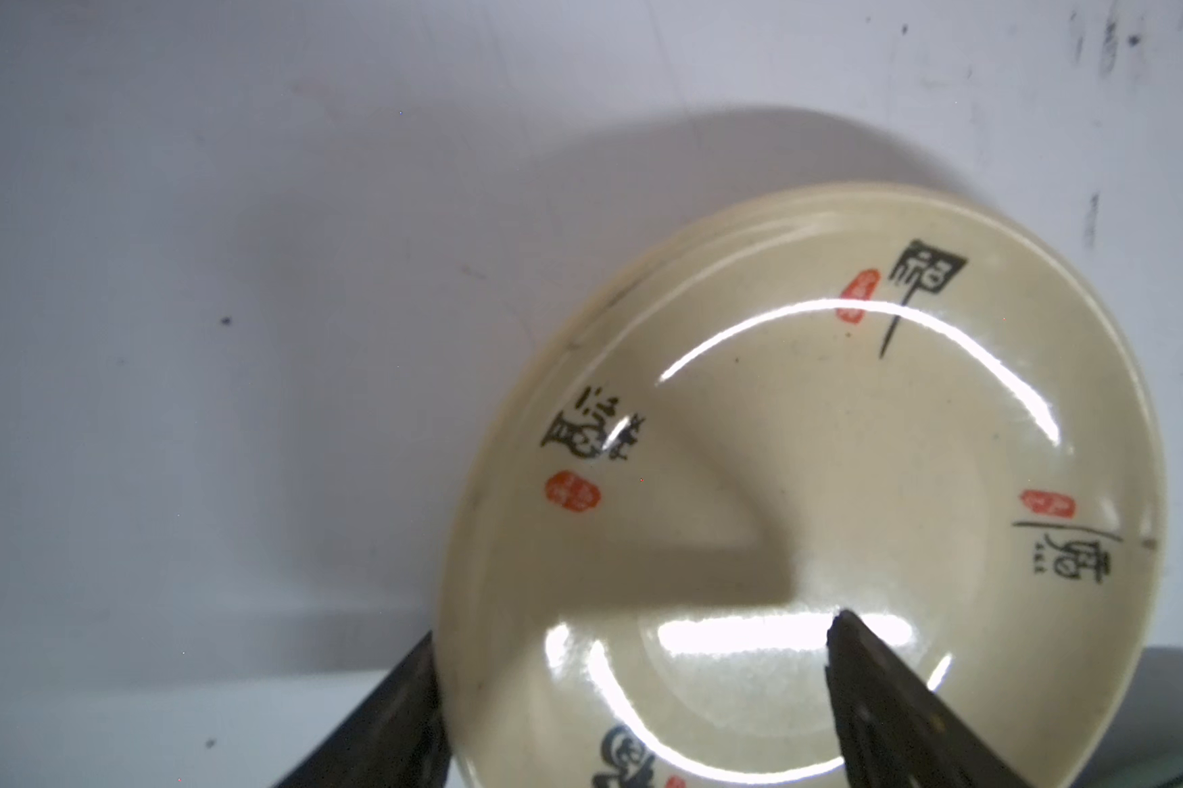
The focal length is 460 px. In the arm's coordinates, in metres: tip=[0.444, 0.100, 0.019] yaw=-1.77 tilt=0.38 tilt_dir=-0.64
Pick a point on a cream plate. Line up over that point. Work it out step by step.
Cream plate: at (840, 411)
Where the gripper would land: (640, 631)
Offset right in the picture: about 0.041 m
Offset up in the picture: about 0.043 m
Picture right, in the arm's axes = (cos(yaw), sin(yaw)) = (cos(-1.77), sin(-1.77)) = (-0.198, -0.980)
Picture up, in the arm's axes = (-sin(yaw), cos(yaw)) = (0.980, -0.198)
Move = offset right * picture right + offset up * picture up = 0.041 * (-0.198, -0.980) + 0.043 * (0.980, -0.198) = (0.034, -0.049) m
Goal = tip + move = (0.444, 0.100) + (0.034, -0.049) = (0.478, 0.051) m
Length of the move = sqrt(0.034^2 + (-0.049)^2) = 0.060 m
Lined up before the move (within 0.02 m)? 0.060 >= 0.02, so no
